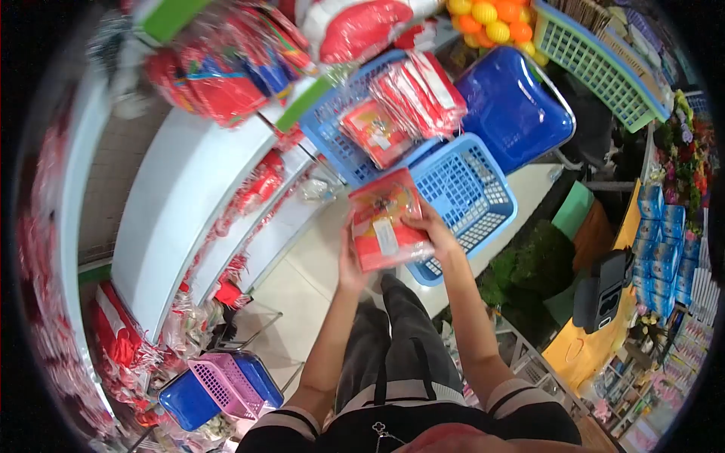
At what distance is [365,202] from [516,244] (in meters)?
1.121

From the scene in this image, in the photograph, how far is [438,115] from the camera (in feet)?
1.838

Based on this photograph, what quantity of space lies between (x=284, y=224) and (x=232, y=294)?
62.1cm

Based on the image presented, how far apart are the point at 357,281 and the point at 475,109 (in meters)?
0.614

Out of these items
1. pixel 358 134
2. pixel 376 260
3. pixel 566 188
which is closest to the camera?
pixel 376 260

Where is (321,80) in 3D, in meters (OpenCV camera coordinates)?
(-0.101, -0.296, 0.389)

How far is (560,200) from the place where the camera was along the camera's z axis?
1097 millimetres

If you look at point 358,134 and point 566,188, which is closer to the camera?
point 358,134

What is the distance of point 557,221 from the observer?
3.475 ft

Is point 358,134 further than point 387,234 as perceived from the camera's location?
Yes

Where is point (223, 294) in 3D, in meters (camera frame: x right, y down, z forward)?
(-0.898, 0.402, 1.155)

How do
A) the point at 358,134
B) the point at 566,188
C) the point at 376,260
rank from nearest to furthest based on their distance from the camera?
the point at 376,260 → the point at 358,134 → the point at 566,188

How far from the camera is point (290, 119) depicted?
40.8 cm

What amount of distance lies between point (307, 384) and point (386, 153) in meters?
0.650

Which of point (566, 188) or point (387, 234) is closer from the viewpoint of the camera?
point (387, 234)

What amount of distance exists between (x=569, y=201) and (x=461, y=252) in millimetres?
1252

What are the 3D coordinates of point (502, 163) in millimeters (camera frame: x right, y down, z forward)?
(445, -221, 681)

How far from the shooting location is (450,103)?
540 mm

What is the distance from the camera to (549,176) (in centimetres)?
116.1

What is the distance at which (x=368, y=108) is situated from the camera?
66.9cm

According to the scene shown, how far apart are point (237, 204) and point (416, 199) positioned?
552 millimetres

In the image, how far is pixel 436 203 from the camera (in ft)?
2.526

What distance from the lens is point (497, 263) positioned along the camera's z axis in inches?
47.05
